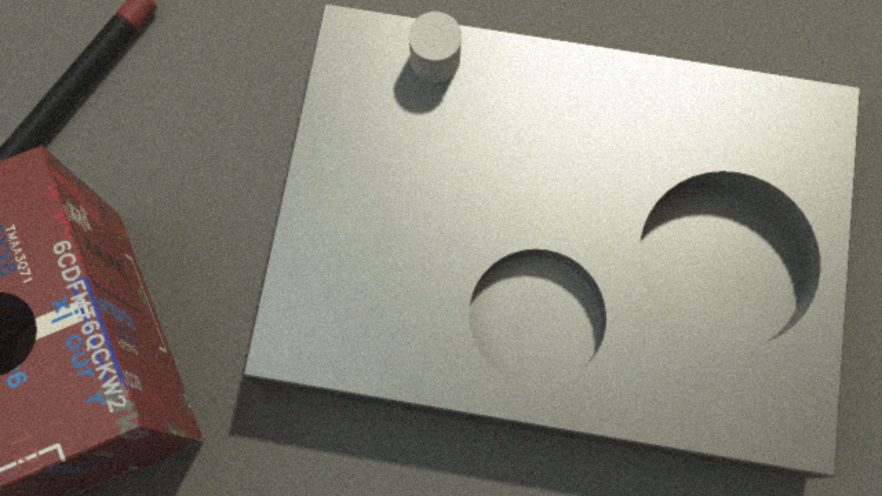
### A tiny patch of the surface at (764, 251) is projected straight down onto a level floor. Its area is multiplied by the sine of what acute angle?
Approximately 90°.

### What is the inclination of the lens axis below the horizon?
Approximately 76°.

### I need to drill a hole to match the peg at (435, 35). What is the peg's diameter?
Approximately 1.4 cm.

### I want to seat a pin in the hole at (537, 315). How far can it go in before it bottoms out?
Approximately 0.8 cm.

